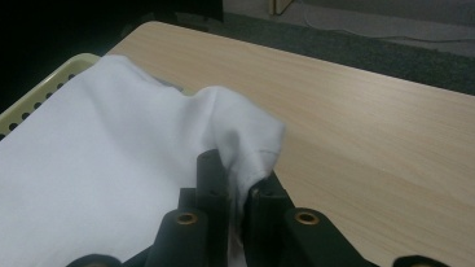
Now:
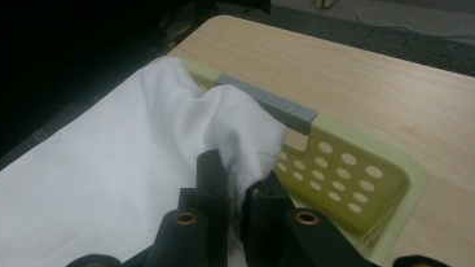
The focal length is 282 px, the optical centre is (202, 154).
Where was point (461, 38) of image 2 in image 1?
[392, 39]
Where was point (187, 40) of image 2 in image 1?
[121, 45]
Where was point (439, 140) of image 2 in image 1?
[305, 112]
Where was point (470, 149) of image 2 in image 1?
[325, 117]
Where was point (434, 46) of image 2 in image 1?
[371, 46]
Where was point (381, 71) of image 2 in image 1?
[271, 62]
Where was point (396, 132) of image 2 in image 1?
[276, 108]
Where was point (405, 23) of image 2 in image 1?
[347, 27]
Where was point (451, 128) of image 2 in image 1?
[314, 103]
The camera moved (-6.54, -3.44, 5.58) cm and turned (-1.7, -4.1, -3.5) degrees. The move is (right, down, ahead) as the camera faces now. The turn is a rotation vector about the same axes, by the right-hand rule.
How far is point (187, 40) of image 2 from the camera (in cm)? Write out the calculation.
Match in image 1: (121, 45)
Lens distortion: small
Corrected for the turn = (121, 45) rotated by (1.7, 4.1, 3.5) degrees = (149, 33)
Parallax in x = 149 − 187 = -38 px
Pixels from centre = 149 − 202 = -53 px
Depth = (focal length × move right − pixels from centre × move ahead) / parallax = (282 × (-6.54) − (-53) × 5.58) / (-38) = (-1844.28 − (-295.74)) / (-38) = -1548.54 / (-38) = 40.8 cm
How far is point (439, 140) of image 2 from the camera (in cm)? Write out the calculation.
Match in image 1: (305, 112)
Lens distortion: small
Corrected for the turn = (305, 112) rotated by (1.7, 4.1, 3.5) degrees = (332, 109)
Parallax in x = 332 − 439 = -107 px
Pixels from centre = 332 − 202 = 130 px
Depth = (focal length × move right − pixels from centre × move ahead) / parallax = (282 × (-6.54) − 130 × 5.58) / (-107) = (-1844.28 − 725.4) / (-107) = -2569.68 / (-107) = 24.0 cm
